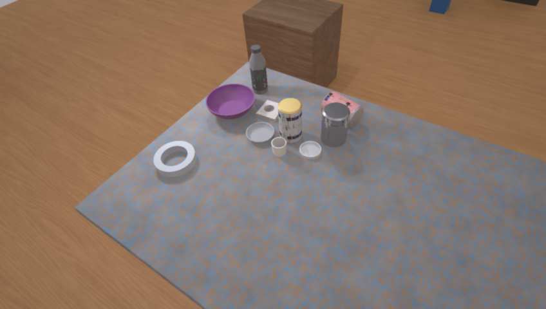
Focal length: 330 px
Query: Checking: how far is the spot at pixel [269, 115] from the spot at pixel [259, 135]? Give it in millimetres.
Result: 84 mm
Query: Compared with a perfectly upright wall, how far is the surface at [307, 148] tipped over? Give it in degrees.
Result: 89 deg
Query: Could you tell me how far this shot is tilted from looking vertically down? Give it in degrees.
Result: 42 deg
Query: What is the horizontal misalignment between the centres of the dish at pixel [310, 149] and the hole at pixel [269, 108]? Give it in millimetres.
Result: 216 mm
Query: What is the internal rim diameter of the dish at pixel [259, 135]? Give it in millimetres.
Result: 79 mm
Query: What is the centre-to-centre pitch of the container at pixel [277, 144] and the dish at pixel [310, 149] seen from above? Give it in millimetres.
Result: 88 mm
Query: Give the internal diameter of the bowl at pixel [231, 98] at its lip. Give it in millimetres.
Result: 150 mm
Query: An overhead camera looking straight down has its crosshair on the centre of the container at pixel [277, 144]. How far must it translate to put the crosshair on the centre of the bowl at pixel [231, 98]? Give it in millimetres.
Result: 242 mm
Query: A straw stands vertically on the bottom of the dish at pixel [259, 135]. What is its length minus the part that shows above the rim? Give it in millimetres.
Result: 12 mm
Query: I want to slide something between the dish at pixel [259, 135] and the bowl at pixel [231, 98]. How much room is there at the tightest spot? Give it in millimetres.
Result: 40 mm
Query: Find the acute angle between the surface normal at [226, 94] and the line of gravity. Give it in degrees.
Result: 49 deg
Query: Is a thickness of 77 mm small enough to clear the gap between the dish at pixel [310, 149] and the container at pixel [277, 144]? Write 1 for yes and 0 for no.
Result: 0
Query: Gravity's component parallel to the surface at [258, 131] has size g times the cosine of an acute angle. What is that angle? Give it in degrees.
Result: 90 deg
